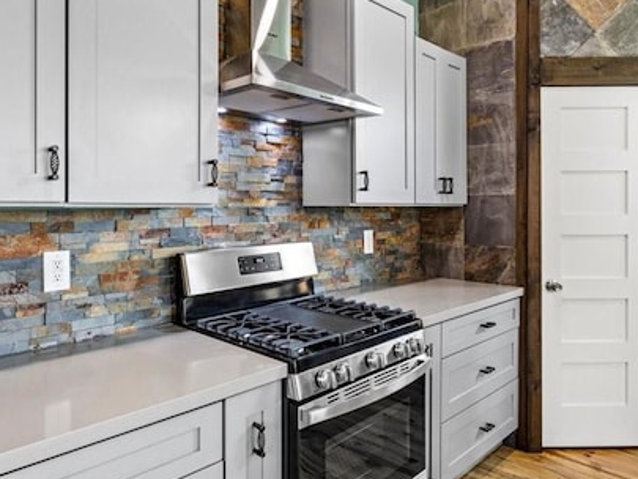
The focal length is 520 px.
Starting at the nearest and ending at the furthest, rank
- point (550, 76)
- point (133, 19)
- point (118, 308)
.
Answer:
point (133, 19)
point (118, 308)
point (550, 76)

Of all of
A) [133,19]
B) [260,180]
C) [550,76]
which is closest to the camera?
[133,19]

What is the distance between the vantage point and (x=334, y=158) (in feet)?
8.03

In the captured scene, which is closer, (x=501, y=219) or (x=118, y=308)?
(x=118, y=308)

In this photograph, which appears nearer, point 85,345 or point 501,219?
point 85,345

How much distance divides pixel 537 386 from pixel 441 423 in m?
0.96

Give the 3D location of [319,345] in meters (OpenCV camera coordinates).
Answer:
(-0.01, 0.34, 1.72)

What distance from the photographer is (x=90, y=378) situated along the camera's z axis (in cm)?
136

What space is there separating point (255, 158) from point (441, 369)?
4.11 ft

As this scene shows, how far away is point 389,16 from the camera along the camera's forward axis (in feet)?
8.25

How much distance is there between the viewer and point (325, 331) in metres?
1.87

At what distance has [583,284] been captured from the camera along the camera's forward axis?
10.3ft

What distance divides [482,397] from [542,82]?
173 centimetres

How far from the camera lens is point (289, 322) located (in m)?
2.03

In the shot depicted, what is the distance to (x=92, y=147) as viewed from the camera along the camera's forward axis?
1381 millimetres

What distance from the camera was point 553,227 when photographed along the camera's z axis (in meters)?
3.11

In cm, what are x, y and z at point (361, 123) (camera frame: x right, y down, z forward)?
(19, -53, 240)

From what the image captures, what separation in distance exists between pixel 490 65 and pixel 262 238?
5.92ft

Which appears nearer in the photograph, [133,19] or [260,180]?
[133,19]

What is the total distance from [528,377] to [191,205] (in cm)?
233

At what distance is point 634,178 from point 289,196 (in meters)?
1.95

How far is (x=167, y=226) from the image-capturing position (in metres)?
1.97

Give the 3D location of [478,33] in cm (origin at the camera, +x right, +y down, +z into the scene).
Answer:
(94, -124, 322)
